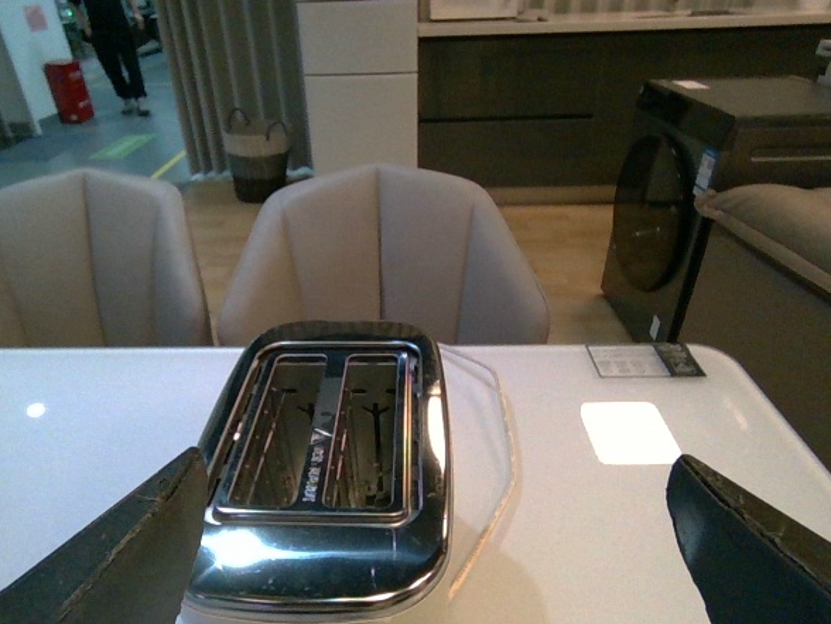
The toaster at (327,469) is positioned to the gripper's left.
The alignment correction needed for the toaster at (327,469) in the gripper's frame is 5 cm to the left and 16 cm down.
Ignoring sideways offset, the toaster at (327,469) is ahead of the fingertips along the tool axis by 18 cm.
